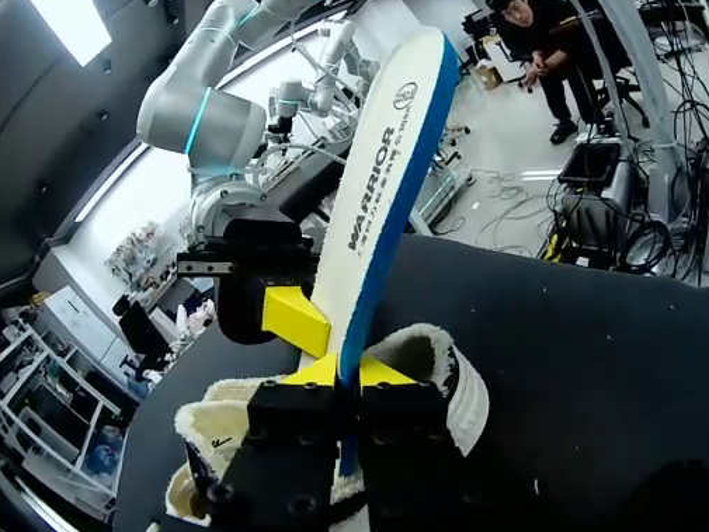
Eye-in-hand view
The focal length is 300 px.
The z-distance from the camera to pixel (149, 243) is 400.0cm.
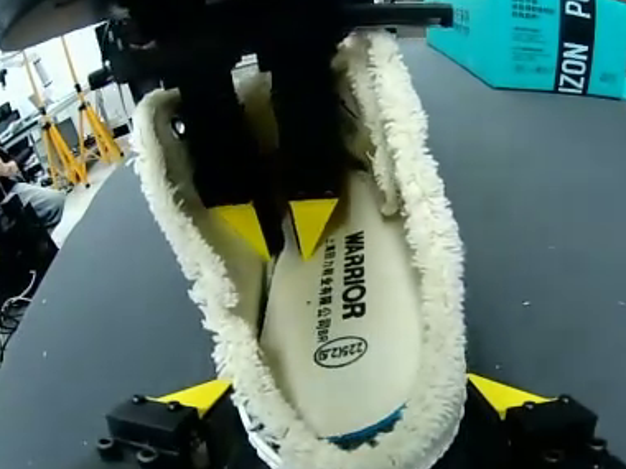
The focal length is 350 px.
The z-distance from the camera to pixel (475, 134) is 26.2cm.
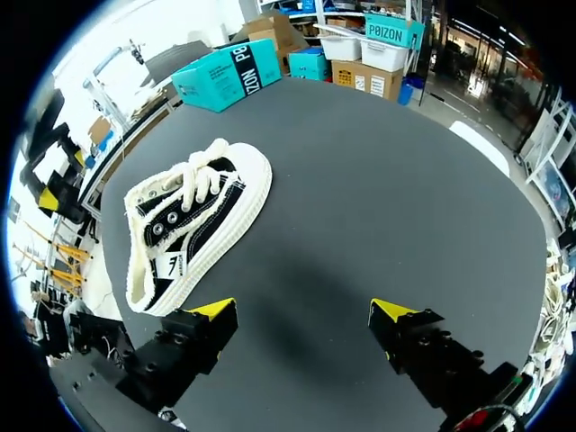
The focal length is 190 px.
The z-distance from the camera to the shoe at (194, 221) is 16.9cm.
